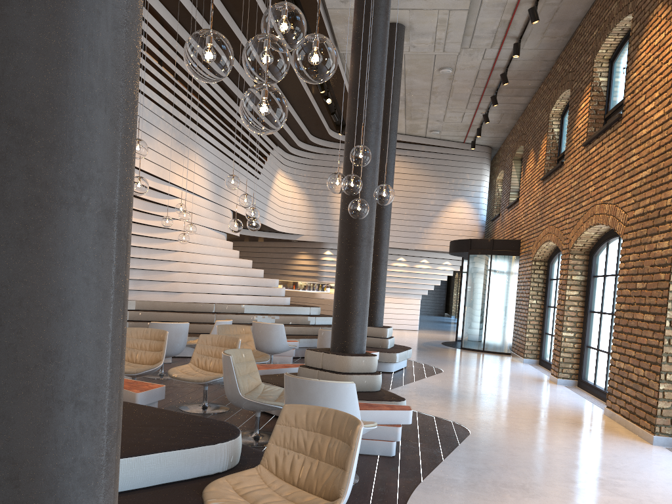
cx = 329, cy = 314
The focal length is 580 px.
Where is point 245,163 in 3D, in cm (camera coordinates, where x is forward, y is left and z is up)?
(1342, 195, 350)

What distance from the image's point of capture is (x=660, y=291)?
5.98 m

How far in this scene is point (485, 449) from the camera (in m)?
5.26

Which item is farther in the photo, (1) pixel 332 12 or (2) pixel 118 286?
(1) pixel 332 12

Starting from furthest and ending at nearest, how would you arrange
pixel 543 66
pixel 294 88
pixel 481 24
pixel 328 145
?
pixel 328 145 > pixel 294 88 > pixel 543 66 > pixel 481 24

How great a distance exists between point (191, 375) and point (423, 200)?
13665mm

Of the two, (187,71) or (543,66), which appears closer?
(187,71)

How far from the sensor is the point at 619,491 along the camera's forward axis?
14.3ft

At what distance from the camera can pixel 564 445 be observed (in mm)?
5631

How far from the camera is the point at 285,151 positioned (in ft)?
56.3

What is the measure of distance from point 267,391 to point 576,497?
2687mm

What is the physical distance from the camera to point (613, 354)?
7.19 meters

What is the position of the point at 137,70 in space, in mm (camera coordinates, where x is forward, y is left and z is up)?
(805, 267, 339)

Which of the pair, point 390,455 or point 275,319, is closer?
point 390,455

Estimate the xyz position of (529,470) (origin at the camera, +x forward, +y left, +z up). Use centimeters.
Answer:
(471, -163, -127)

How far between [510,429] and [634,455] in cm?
118

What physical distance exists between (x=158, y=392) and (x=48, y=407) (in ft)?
15.6

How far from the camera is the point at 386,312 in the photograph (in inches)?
782

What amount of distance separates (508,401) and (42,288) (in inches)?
304

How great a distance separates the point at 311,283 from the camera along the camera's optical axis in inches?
771

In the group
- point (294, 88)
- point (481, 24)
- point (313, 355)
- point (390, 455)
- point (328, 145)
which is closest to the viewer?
point (390, 455)

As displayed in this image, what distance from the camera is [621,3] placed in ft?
26.0

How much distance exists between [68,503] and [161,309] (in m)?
9.73
